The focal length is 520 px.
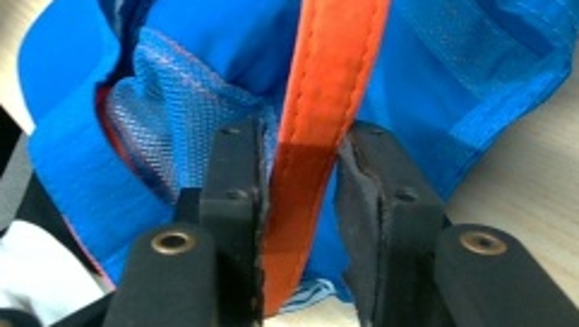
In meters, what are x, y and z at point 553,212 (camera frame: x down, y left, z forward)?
(0.011, -0.058, 0.120)

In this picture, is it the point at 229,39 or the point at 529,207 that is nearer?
the point at 529,207

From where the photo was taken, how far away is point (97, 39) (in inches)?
7.35

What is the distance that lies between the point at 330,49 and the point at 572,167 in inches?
2.60

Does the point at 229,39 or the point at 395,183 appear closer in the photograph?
the point at 395,183

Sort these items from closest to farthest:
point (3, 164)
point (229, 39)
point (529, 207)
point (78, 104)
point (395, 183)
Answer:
point (395, 183) < point (529, 207) < point (229, 39) < point (78, 104) < point (3, 164)

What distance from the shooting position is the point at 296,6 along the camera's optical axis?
0.142 meters

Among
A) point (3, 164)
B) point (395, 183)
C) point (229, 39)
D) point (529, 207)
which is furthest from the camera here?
point (3, 164)

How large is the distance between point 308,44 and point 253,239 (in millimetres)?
35

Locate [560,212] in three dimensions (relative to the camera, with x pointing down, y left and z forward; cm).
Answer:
(1.0, -5.9, 11.9)

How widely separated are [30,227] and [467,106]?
37.9cm

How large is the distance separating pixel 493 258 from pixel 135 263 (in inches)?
1.75

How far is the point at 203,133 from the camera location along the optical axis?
154 millimetres

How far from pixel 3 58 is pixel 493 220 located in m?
0.316

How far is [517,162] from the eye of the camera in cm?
12.6

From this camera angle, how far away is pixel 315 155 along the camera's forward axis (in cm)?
10.0

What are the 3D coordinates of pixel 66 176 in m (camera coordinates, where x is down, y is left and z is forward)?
(0.004, 0.071, 0.161)

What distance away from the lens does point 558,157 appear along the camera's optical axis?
121 millimetres

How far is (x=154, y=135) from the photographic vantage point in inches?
6.30

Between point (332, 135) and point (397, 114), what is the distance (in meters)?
0.037

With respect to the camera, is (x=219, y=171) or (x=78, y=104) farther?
(x=78, y=104)

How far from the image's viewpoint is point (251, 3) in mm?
142

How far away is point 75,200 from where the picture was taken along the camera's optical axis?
160 mm
